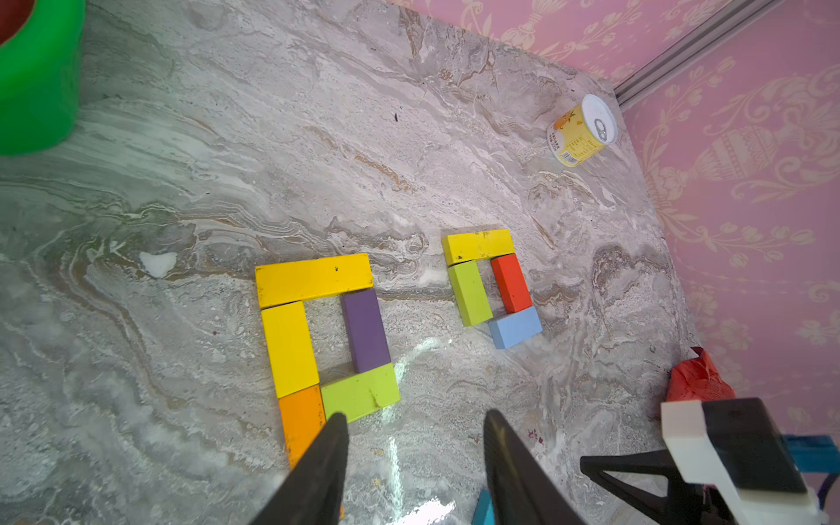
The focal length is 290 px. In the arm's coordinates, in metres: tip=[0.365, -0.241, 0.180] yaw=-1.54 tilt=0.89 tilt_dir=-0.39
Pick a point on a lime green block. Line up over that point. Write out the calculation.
Lime green block: at (365, 392)
Going straight down, the gripper lands at: (326, 389)
Error right in the image: about 0.031 m
Error up in the image: about -0.003 m
Image right, in the arm's axes = (cos(yaw), sin(yaw)) = (cos(-1.54), sin(-1.54)) = (0.031, -1.000)
Image up, in the arm's axes = (-sin(yaw), cos(yaw)) = (1.000, 0.031)
Move = error right * image right + error up * image up = 0.031 * (0.031, -1.000) + (-0.003) * (1.000, 0.031) = (-0.002, -0.031) m
New position = tip + move = (0.365, -0.241) + (-0.002, -0.031) = (0.363, -0.272) m
Distance to move = sqrt((-0.002)^2 + (-0.031)^2) = 0.031 m
Lined up to begin with (within 0.02 m)? 0.031 >= 0.02, so no
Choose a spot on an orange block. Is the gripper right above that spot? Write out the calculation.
Orange block: at (302, 405)
Going straight down, the gripper lands at: (326, 389)
Error right in the image: about -0.016 m
Error up in the image: about -0.010 m
Image right, in the arm's axes = (cos(yaw), sin(yaw)) = (cos(-1.54), sin(-1.54)) = (0.031, -1.000)
Image up, in the arm's axes = (-sin(yaw), cos(yaw)) = (1.000, 0.031)
Move = error right * image right + error up * image up = -0.016 * (0.031, -1.000) + (-0.010) * (1.000, 0.031) = (-0.010, 0.016) m
New position = tip + move = (0.365, -0.241) + (-0.010, 0.016) = (0.355, -0.225) m
Distance to move = sqrt((-0.010)^2 + 0.016^2) = 0.019 m
Lined up (within 0.02 m)? 0.019 < 0.02, so yes
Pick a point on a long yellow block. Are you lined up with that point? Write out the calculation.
Long yellow block: at (330, 276)
Going straight down, the gripper lands at: (326, 389)
Error right in the image: about -0.004 m
Error up in the image: about 0.082 m
Image right, in the arm's axes = (cos(yaw), sin(yaw)) = (cos(-1.54), sin(-1.54)) = (0.031, -1.000)
Image up, in the arm's axes = (-sin(yaw), cos(yaw)) = (1.000, 0.031)
Move = error right * image right + error up * image up = -0.004 * (0.031, -1.000) + 0.082 * (1.000, 0.031) = (0.082, 0.007) m
New position = tip + move = (0.365, -0.241) + (0.082, 0.007) = (0.447, -0.234) m
Distance to move = sqrt(0.082^2 + 0.007^2) = 0.082 m
Lined up (within 0.02 m)? 0.082 >= 0.02, so no
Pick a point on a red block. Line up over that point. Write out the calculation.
Red block: at (505, 265)
Going straight down, the gripper lands at: (326, 389)
Error right in the image: about 0.187 m
Error up in the image: about 0.116 m
Image right, in the arm's axes = (cos(yaw), sin(yaw)) = (cos(-1.54), sin(-1.54)) = (0.031, -1.000)
Image up, in the arm's axes = (-sin(yaw), cos(yaw)) = (1.000, 0.031)
Move = error right * image right + error up * image up = 0.187 * (0.031, -1.000) + 0.116 * (1.000, 0.031) = (0.122, -0.183) m
New position = tip + move = (0.365, -0.241) + (0.122, -0.183) = (0.487, -0.424) m
Distance to move = sqrt(0.122^2 + (-0.183)^2) = 0.220 m
Lined up to begin with (within 0.02 m)? 0.220 >= 0.02, so no
